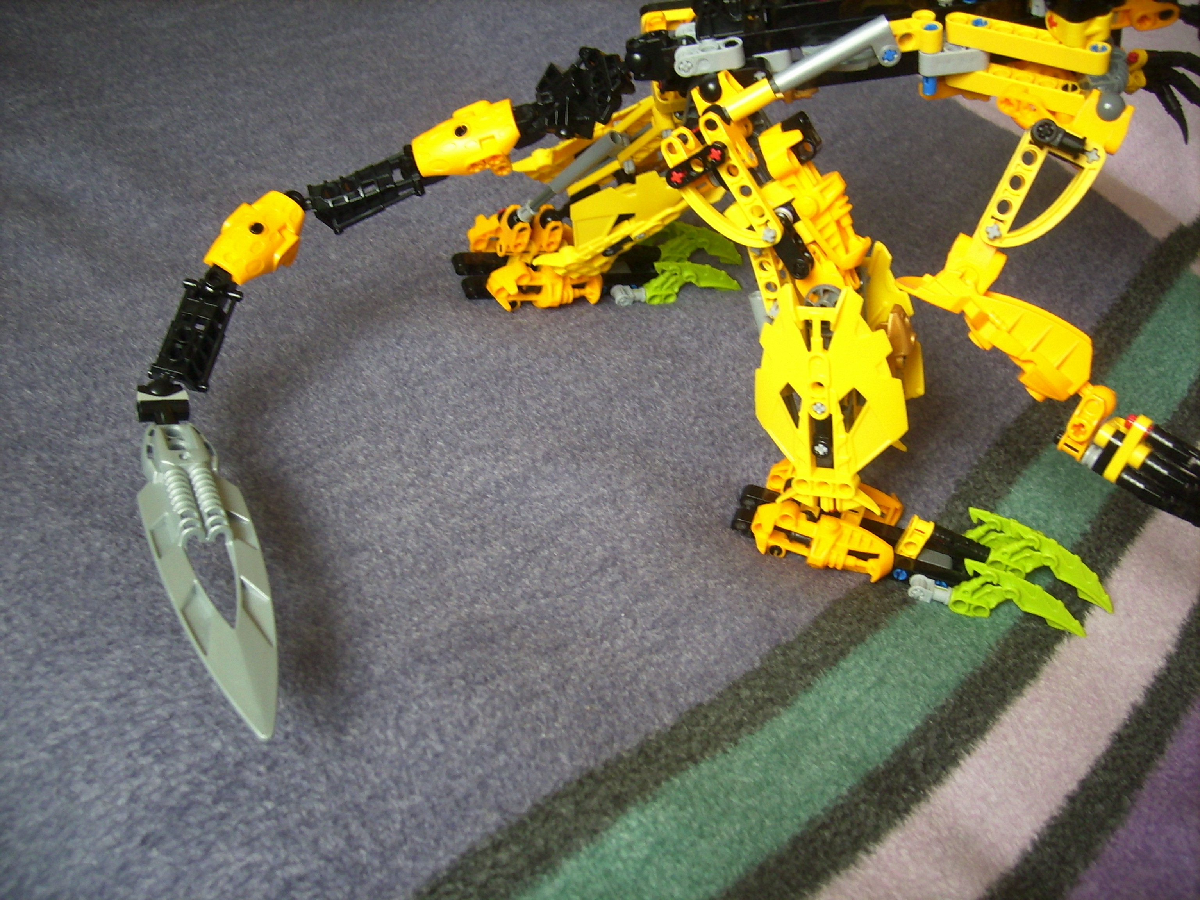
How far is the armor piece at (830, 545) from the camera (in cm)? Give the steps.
Edges: (752, 519), (893, 558)
Real span ≈ 5.7 cm
Apparent span = √((893 - 752)² + (558 - 519)²) = 146 px
Focal length ≈ 1110 px
Distance from the camera = focal length · real span / apparent span = 1110 · 5.7 / 146 = 43.3 cm
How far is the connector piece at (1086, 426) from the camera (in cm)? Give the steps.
Edges: (1106, 386), (1068, 453)
Real span ≈ 2.3 cm
Apparent span = √((1106 - 1068)² + (453 - 386)²) = 77 px
Distance from the camera = focal length · real span / apparent span = 1110 · 2.3 / 77 = 33.2 cm
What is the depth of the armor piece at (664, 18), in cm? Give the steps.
Edges: (640, 20), (695, 14)
Real span ≈ 2.1 cm
Apparent span = √((695 - 640)² + (20 - 14)²) = 55 px
Distance from the camera = focal length · real span / apparent span = 1110 · 2.1 / 55 = 42.4 cm
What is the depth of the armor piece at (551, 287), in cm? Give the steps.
Edges: (485, 286), (601, 276)
Real span ≈ 5.8 cm
Apparent span = √((601 - 485)² + (286 - 276)²) = 116 px
Distance from the camera = focal length · real span / apparent span = 1110 · 5.8 / 116 = 55.5 cm
